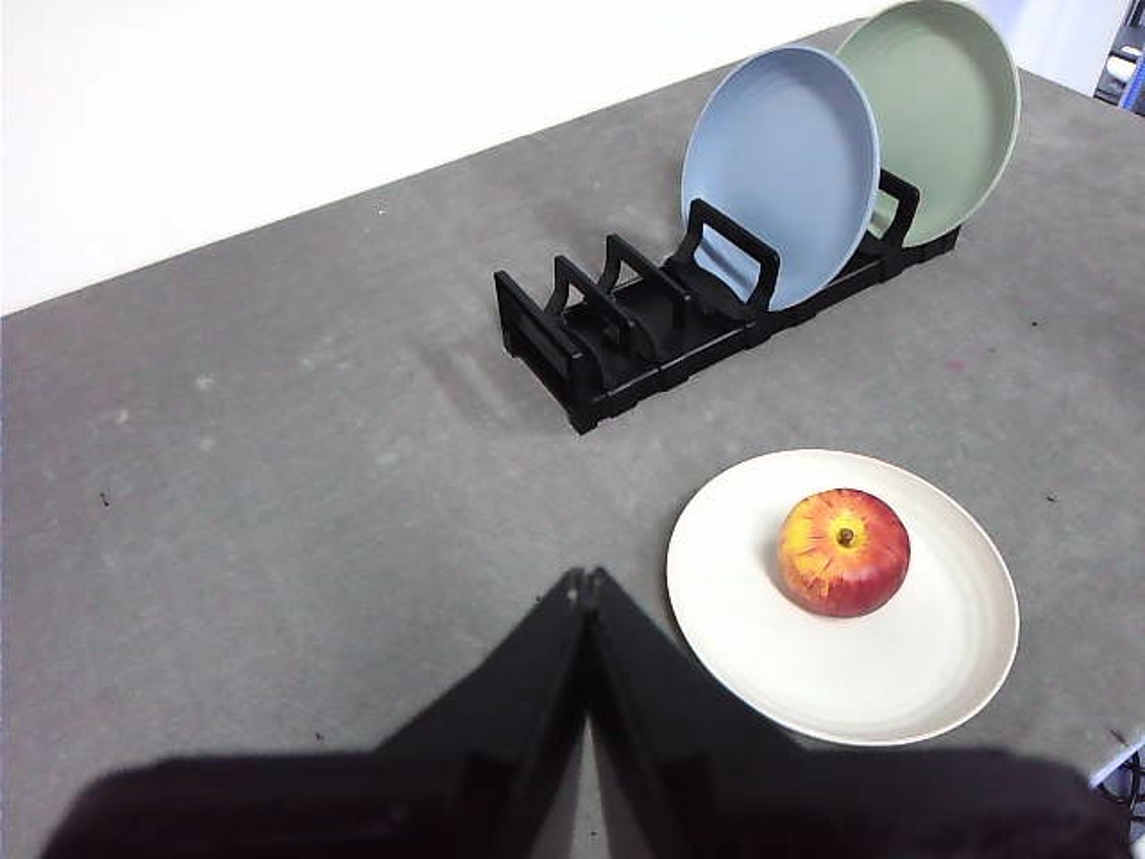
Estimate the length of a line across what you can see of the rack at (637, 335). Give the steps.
Actual size: about 13.3 cm
Edge pixels: (690, 205), (759, 343)
Size in the image = sqrt((759 - 690)^2 + (343 - 205)^2) = 154 px
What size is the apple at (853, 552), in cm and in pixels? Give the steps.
Actual size: about 7.3 cm
Edge pixels: (779, 552), (909, 552)
Size in the image = 909 - 779 = 130 px
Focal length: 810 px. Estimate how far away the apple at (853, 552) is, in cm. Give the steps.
Depth = focal length * actual size / size in the image = 810 * 7.3 / 130 = 45.5 cm
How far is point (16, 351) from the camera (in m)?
0.697
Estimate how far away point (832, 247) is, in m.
0.611
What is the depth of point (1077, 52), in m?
1.362
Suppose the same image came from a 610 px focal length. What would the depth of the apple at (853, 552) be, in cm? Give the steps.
Depth = focal length * actual size / size in the image = 610 * 7.3 / 130 = 34.3 cm
